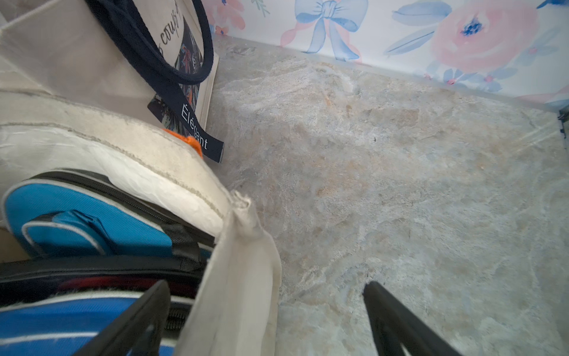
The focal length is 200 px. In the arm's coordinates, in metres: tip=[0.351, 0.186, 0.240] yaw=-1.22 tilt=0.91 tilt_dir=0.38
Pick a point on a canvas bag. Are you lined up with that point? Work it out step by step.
Canvas bag: pixel (56, 134)
Where the gripper would land, going straight down: (277, 284)
Offset right in the image ≈ -0.155 m
Offset up in the image ≈ 0.090 m
Image right, in the arm's axes = (cos(yaw), sin(yaw)) = (cos(-1.22), sin(-1.22)) = (0.344, -0.939)
Image up, in the arm's axes = (-sin(yaw), cos(yaw)) = (0.939, 0.344)
Move = offset right × image right + offset up × image up = -0.155 × (0.344, -0.939) + 0.090 × (0.939, 0.344) = (0.031, 0.177) m
New position = tip + move = (0.351, 0.186) + (0.031, 0.177) = (0.382, 0.363) m
Length of the move = √(0.031² + 0.177²) = 0.180 m
Lined up (within 0.02 m)? 0.180 ≥ 0.02, so no
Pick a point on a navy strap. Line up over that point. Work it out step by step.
Navy strap: pixel (149, 68)
Where the gripper would land, going straight down: (277, 284)
Offset right in the image ≈ -0.126 m
Offset up in the image ≈ 0.181 m
Image right, in the arm's axes = (cos(yaw), sin(yaw)) = (cos(-1.22), sin(-1.22)) = (0.344, -0.939)
Image up, in the arm's axes = (-sin(yaw), cos(yaw)) = (0.939, 0.344)
Move = offset right × image right + offset up × image up = -0.126 × (0.344, -0.939) + 0.181 × (0.939, 0.344) = (0.127, 0.181) m
New position = tip + move = (0.351, 0.186) + (0.127, 0.181) = (0.478, 0.367) m
Length of the move = √(0.127² + 0.181²) = 0.221 m
Lined up already (within 0.02 m)? 0.221 ≥ 0.02, so no
